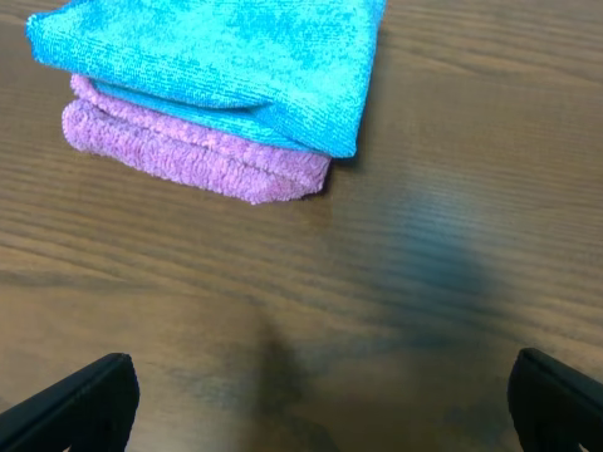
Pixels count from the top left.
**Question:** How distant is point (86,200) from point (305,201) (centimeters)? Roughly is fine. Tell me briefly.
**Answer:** Point (305,201) and point (86,200) are 12 cm apart.

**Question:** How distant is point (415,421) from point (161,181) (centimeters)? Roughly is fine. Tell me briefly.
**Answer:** Point (161,181) and point (415,421) are 18 cm apart.

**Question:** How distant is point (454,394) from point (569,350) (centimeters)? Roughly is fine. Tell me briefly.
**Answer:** Point (569,350) and point (454,394) are 6 cm apart.

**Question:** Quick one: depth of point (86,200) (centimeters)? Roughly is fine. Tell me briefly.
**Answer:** Seen from the camera, point (86,200) lies at a depth of 23 cm.

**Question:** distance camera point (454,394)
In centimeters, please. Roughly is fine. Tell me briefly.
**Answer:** The estimated depth of point (454,394) from the camera is 17 cm.

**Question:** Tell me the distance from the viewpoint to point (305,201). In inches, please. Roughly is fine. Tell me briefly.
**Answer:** Measured from the camera, point (305,201) is 9 in away.

